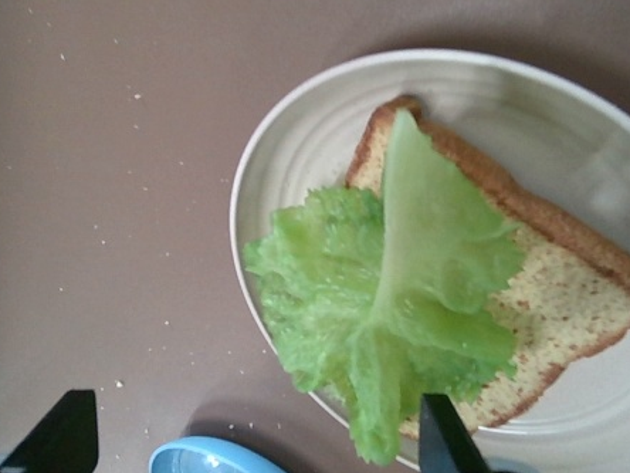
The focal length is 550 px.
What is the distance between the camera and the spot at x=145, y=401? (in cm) ~45.5 cm.
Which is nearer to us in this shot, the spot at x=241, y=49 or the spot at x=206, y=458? The spot at x=241, y=49.
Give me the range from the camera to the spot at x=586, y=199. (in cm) ~19.0 cm.
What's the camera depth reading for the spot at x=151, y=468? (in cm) ~43.8 cm.
